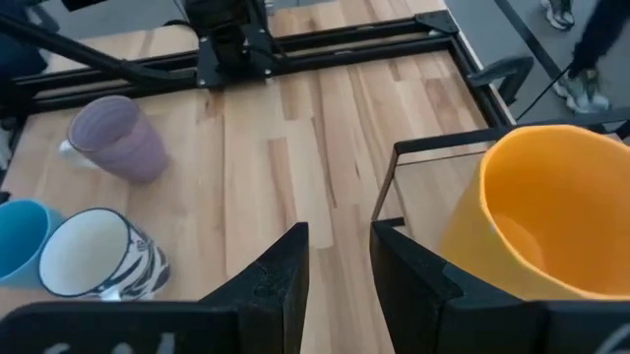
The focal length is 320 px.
Question: Hey, is the orange mug at (546,212) within 9 inches of your fingertips right now? (yes/no)
Answer: Yes

